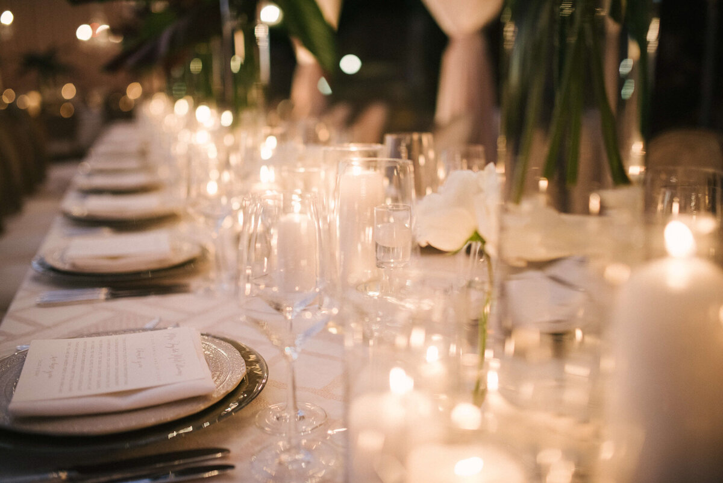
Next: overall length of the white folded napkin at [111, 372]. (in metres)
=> Around 0.222 metres.
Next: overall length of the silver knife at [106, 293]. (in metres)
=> Around 0.247 metres.
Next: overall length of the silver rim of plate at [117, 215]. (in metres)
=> Around 0.260 metres.
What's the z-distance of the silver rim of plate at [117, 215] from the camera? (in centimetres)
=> Around 198.9 centimetres.
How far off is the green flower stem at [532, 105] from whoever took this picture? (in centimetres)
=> Around 114.3 centimetres.
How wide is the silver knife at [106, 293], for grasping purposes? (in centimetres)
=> Around 1.9 centimetres.
